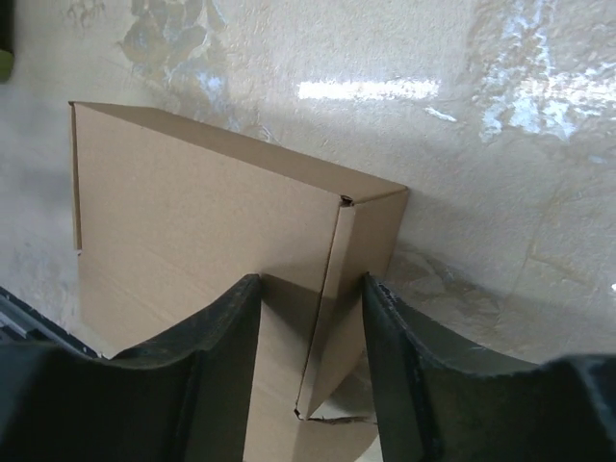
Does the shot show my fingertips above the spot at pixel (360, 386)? Yes
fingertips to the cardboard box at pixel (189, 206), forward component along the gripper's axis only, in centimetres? 3.0 centimetres
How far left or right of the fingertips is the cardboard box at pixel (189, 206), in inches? Left by 2.0 inches
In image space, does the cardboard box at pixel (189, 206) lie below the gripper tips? No
